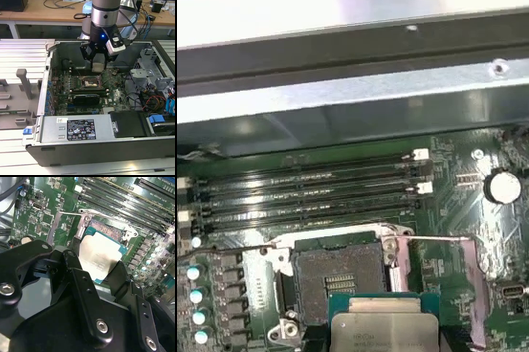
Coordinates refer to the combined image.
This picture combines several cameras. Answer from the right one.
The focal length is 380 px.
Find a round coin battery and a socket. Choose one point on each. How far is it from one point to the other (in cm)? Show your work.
Round coin battery: at (502, 187), depth ≈ 24.6 cm
Socket: at (333, 280), depth ≈ 24.6 cm
Offset in the image plane ≈ 12.6 cm
Depth offset = 24.6 - 24.6 = 0.0 cm
Total distance = sqrt(offset in the image plane^2 + depth offset^2) = sqrt(12.6^2 + 0.0^2) = 12.6 cm
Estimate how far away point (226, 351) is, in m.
0.25
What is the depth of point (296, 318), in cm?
24.7
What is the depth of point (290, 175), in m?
0.25
